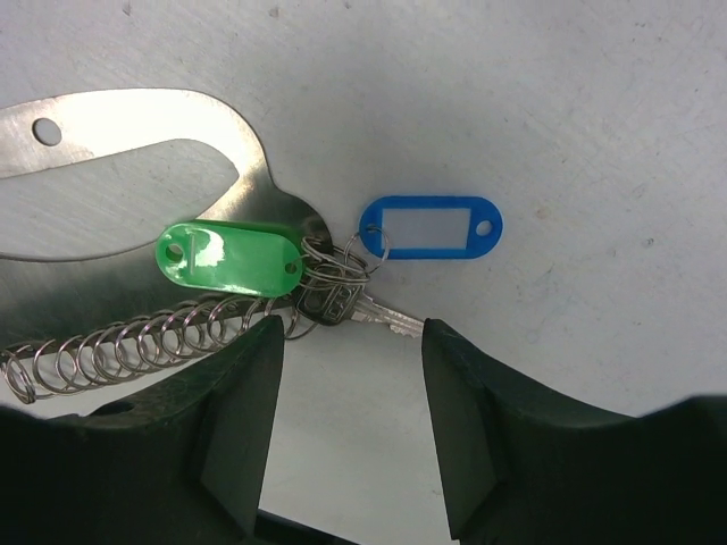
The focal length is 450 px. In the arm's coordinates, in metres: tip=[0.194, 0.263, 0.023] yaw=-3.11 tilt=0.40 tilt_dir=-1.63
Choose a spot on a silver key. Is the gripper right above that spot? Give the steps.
Silver key: at (367, 311)
Going straight down, the gripper lands at: (351, 304)
Gap right in the image ≈ 0.006 m
Gap up in the image ≈ -0.005 m
Image right, in the arm's axes = (cos(yaw), sin(yaw)) = (cos(-3.11), sin(-3.11)) = (-1.000, -0.032)
Image up, in the arm's axes = (-sin(yaw), cos(yaw)) = (0.032, -1.000)
Move = gap right × image right + gap up × image up = 0.006 × (-1.000, -0.032) + (-0.005) × (0.032, -1.000) = (-0.006, 0.005) m
Target = tip + move = (0.194, 0.263) + (-0.006, 0.005) = (0.188, 0.268) m
Distance to move = √((-0.006)² + 0.005²) = 0.008 m
Lined up (within 0.02 m)? 0.008 < 0.02, so yes
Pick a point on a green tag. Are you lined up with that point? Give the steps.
Green tag: at (223, 256)
Going straight down, the gripper lands at: (351, 304)
Gap right in the image ≈ -0.041 m
Gap up in the image ≈ 0.022 m
Image right, in the arm's axes = (cos(yaw), sin(yaw)) = (cos(-3.11), sin(-3.11)) = (-1.000, -0.032)
Image up, in the arm's axes = (-sin(yaw), cos(yaw)) = (0.032, -1.000)
Move = gap right × image right + gap up × image up = -0.041 × (-1.000, -0.032) + 0.022 × (0.032, -1.000) = (0.042, -0.021) m
Target = tip + move = (0.194, 0.263) + (0.042, -0.021) = (0.236, 0.242) m
Distance to move = √(0.042² + (-0.021)²) = 0.047 m
Lined up (within 0.02 m)? 0.047 ≥ 0.02, so no
